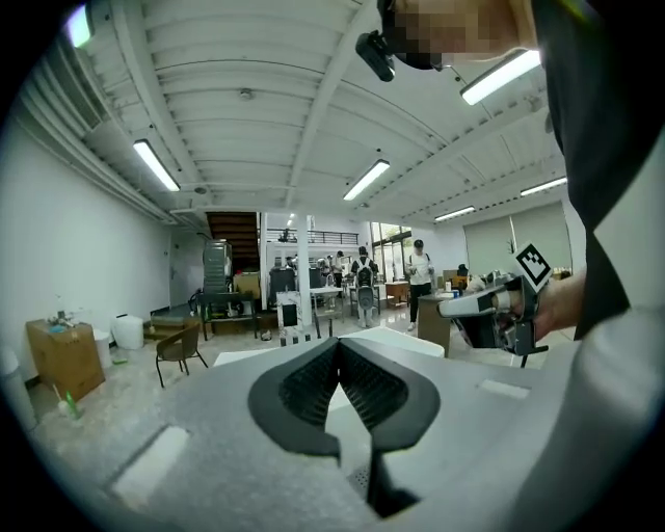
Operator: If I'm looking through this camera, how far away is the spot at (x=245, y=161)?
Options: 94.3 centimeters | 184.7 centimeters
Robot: 184.7 centimeters
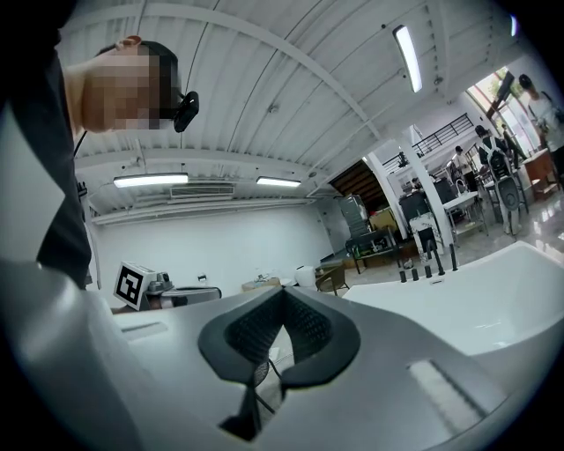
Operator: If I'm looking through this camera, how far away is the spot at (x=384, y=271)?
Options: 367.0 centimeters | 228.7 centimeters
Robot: 228.7 centimeters
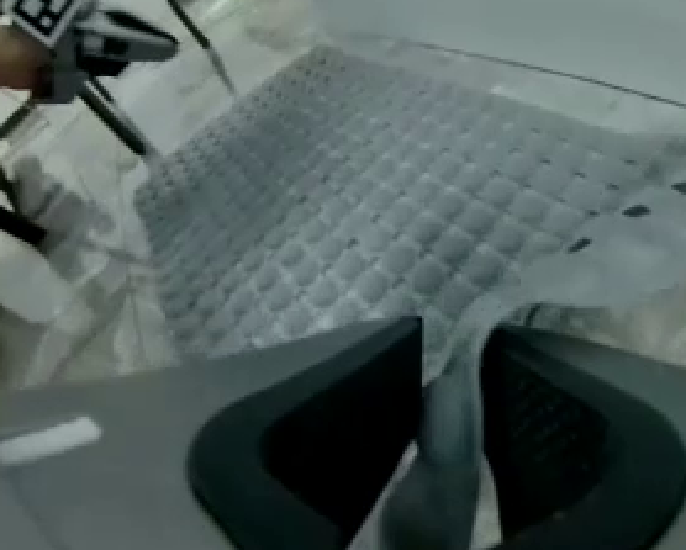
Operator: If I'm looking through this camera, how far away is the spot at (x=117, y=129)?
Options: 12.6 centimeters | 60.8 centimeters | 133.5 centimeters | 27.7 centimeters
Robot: 60.8 centimeters
